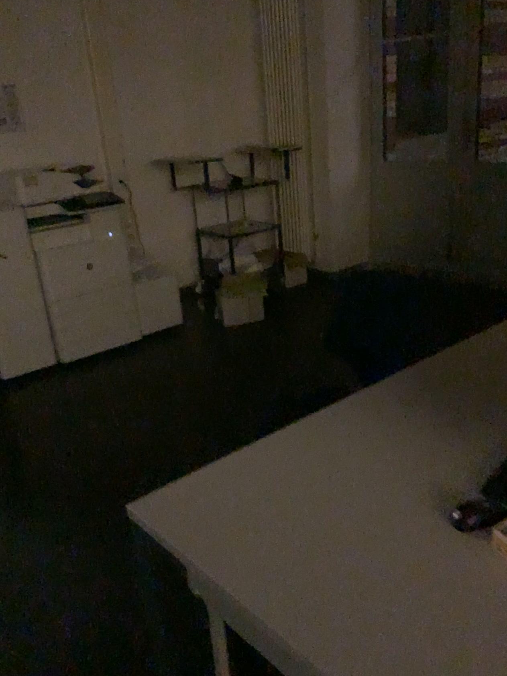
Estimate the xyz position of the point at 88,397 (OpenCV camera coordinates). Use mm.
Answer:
(-917, 331, 3618)

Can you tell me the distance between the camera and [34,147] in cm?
442

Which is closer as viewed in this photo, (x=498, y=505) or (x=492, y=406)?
(x=498, y=505)

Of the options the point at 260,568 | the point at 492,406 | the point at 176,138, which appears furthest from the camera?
the point at 176,138

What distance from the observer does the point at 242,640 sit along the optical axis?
4.38 ft

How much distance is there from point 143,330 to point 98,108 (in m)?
1.65

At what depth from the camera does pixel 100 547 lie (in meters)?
2.35

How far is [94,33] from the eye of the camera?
454 centimetres

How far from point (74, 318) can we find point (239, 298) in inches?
46.5

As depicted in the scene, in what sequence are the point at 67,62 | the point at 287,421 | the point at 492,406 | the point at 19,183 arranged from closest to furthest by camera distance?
1. the point at 492,406
2. the point at 287,421
3. the point at 19,183
4. the point at 67,62

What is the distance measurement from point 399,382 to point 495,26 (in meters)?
3.61

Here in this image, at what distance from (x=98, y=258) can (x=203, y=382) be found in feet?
3.64

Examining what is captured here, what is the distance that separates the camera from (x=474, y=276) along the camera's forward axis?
4.88 m

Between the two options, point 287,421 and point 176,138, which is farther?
point 176,138

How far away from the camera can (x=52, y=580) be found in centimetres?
221

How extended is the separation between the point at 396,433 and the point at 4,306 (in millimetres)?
2957

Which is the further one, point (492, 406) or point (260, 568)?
point (492, 406)

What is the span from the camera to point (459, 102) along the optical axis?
4.64 m

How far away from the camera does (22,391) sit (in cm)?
384

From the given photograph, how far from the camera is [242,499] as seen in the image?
1.31 meters

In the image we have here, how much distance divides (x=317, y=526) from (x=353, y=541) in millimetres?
79

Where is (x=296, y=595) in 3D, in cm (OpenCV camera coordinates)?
(7, 42, 105)

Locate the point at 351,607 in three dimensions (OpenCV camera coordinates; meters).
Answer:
(0.15, 0.43, 1.01)
